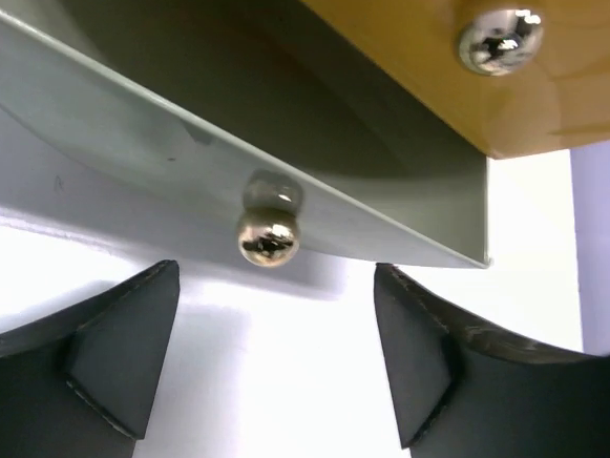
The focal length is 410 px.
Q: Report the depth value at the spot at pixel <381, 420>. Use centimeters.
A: approximately 28 cm
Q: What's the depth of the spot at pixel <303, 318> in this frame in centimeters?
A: approximately 24 cm
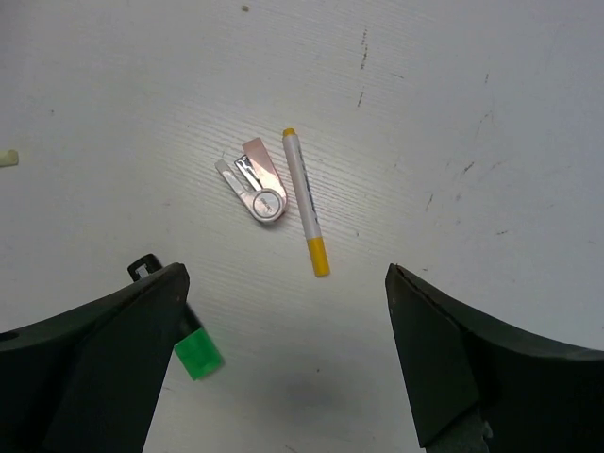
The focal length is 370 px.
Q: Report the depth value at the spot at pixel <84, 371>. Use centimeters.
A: approximately 8 cm
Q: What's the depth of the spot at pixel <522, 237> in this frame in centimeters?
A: approximately 30 cm
